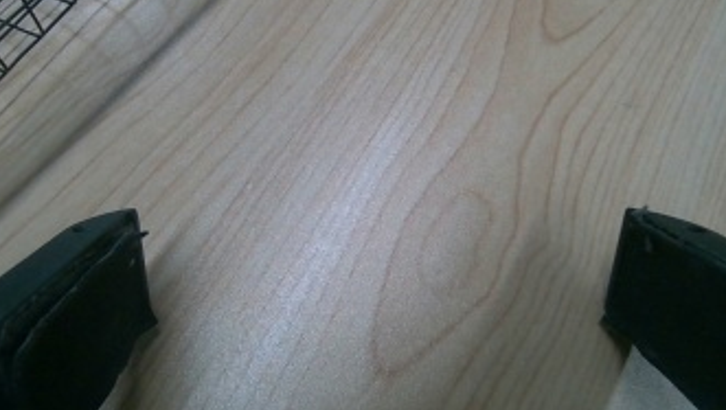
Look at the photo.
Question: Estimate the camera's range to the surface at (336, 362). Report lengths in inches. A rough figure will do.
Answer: 4 in

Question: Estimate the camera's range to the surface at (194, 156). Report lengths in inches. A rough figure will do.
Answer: 4 in

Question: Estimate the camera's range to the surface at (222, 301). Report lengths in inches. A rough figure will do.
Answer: 4 in

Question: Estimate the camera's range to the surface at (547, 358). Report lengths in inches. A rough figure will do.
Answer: 4 in

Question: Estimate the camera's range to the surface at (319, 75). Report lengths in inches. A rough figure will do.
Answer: 5 in

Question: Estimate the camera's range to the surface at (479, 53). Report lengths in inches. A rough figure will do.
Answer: 5 in

